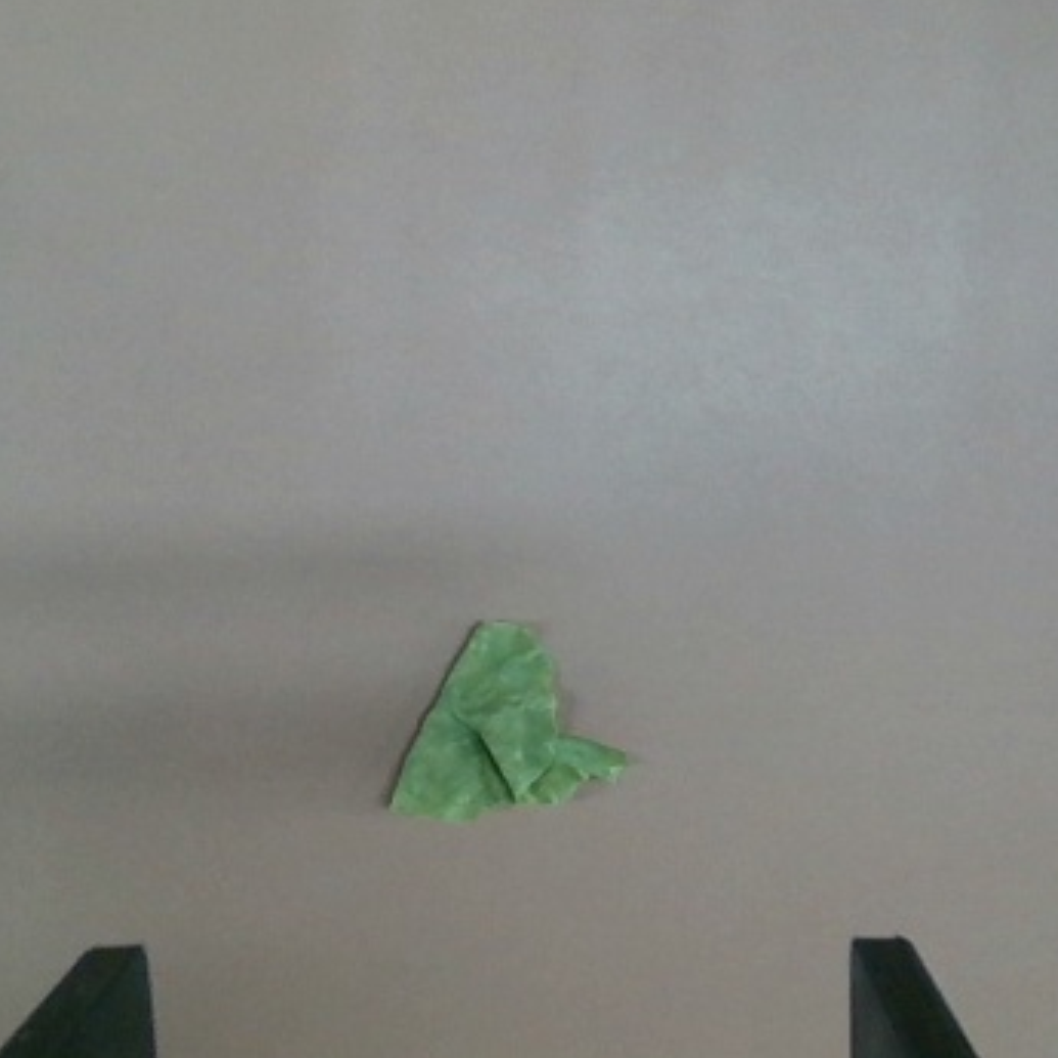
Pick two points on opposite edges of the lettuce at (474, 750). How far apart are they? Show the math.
Real size ≈ 10.6 cm
Edges: (394, 808), (559, 691)
Size in pixels = sqrt((559 - 394)^2 + (808 - 691)^2) = 202 px
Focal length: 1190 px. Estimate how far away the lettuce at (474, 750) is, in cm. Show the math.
Distance from the camera = focal length * real size / size in pixels = 1190 * 10.6 / 202 = 62.4 cm
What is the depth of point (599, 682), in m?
0.626
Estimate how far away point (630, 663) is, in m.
0.625
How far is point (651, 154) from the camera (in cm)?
60.0
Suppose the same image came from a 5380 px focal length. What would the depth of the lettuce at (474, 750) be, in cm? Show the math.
Distance from the camera = focal length * real size / size in pixels = 5380 * 10.6 / 202 = 282.3 cm
